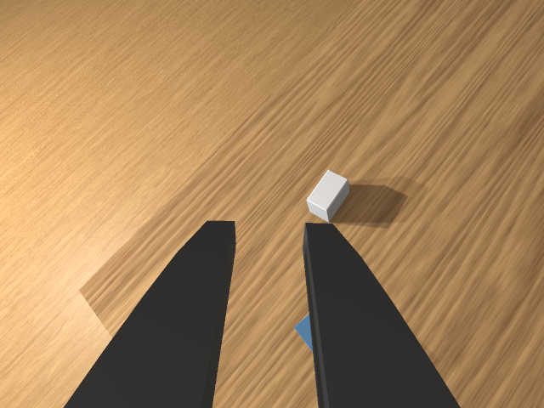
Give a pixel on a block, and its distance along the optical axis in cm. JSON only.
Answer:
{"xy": [328, 195], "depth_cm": 40.8}

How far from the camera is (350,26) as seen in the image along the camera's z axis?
58.9 centimetres

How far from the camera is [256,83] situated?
1.449 m

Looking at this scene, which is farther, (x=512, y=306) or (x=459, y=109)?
(x=459, y=109)

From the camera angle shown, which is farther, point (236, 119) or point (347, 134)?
point (236, 119)

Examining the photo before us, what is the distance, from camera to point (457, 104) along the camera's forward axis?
0.468 metres

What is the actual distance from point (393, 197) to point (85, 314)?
1.170 m

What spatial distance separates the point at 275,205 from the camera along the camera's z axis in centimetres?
46.5

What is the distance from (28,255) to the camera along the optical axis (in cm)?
132.2

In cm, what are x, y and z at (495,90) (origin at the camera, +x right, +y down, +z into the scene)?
(32.5, -16.4, 46.4)

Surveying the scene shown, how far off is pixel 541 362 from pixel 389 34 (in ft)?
1.697

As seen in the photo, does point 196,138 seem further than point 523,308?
Yes

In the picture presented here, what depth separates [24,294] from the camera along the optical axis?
124.3 cm

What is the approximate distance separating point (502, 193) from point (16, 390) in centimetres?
148.5

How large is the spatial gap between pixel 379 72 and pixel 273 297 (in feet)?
1.300

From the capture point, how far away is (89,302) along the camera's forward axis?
46.6cm

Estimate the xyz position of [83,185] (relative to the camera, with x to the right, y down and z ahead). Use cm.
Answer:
(-83.6, -8.1, 142.1)

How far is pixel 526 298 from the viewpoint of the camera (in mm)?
346
